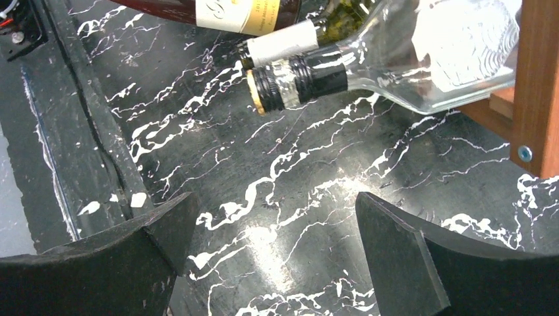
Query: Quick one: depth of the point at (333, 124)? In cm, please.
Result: about 31.3 cm
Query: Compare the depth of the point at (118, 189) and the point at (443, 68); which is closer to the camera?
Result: the point at (443, 68)
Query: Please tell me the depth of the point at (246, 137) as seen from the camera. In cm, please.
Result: about 32.8 cm
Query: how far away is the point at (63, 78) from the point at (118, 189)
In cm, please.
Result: about 19.9 cm
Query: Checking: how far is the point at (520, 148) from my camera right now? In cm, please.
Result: about 13.4 cm
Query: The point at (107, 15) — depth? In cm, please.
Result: about 41.4 cm
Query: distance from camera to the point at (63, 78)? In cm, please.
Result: about 40.5 cm
